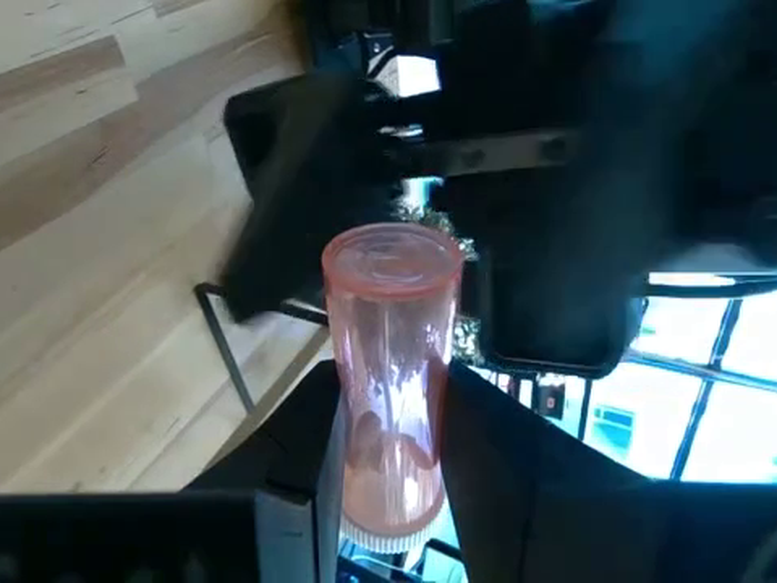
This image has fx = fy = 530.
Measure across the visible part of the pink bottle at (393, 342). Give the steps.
Physical size ≈ 7.0 cm
Edge pixels: (393, 224), (393, 551)
Size in the image = 551 - 224 = 327 px
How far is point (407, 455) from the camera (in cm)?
10.4
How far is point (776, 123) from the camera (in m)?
0.117
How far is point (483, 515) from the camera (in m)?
0.075
